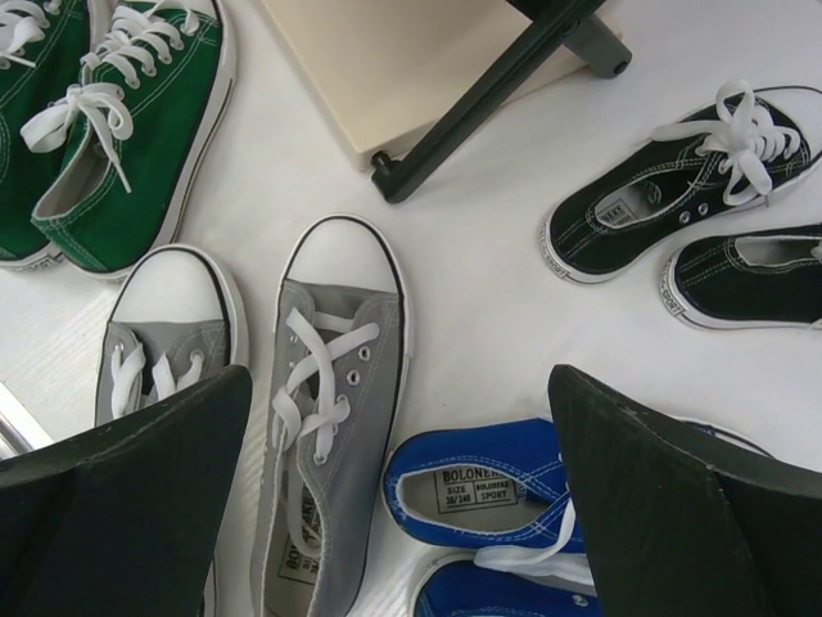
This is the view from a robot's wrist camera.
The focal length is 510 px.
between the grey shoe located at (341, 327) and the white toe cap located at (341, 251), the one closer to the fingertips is the grey shoe.
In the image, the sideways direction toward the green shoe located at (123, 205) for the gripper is left.
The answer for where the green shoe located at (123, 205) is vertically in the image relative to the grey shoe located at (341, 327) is up.
